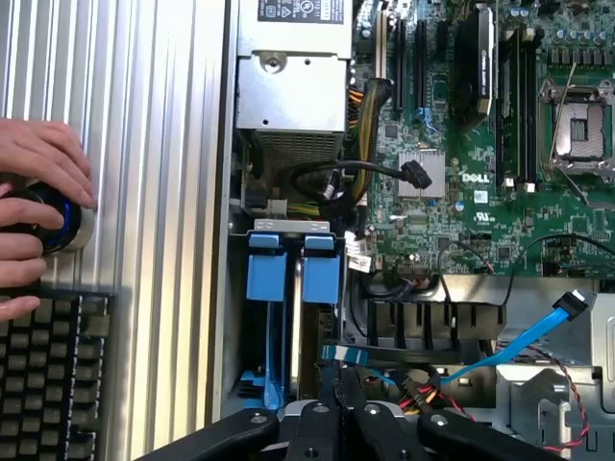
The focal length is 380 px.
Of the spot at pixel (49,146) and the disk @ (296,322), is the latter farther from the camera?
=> No.
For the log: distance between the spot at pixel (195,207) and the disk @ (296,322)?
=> 8.2 in.
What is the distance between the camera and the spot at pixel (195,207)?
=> 15.2 in.
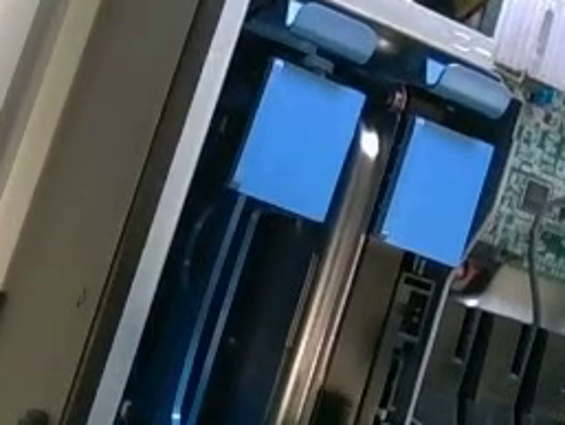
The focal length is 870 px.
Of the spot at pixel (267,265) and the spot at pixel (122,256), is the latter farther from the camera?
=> No.
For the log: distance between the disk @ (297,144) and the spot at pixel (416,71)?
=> 1.3 in.
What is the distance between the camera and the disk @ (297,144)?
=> 6.4 in.
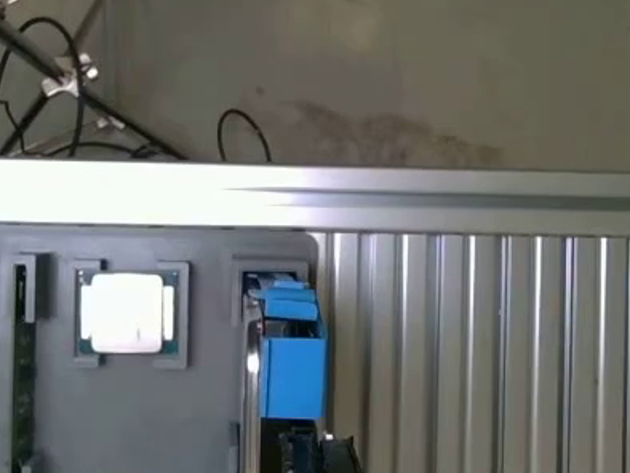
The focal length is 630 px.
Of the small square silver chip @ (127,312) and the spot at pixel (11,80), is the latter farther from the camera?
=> Yes.
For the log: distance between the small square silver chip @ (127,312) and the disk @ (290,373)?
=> 6.1 in.
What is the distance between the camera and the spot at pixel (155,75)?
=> 45.5 in.
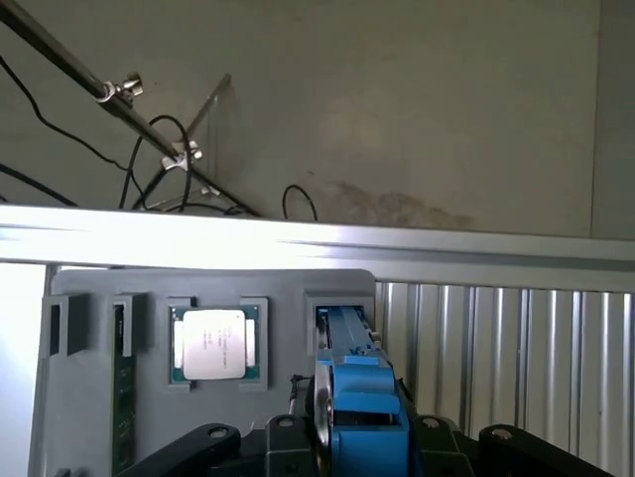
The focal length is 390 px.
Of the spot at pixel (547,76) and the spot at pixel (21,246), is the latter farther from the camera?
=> No.
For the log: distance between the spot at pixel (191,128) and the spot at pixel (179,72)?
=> 16.6 in.
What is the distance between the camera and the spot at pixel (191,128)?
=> 31.2 in.
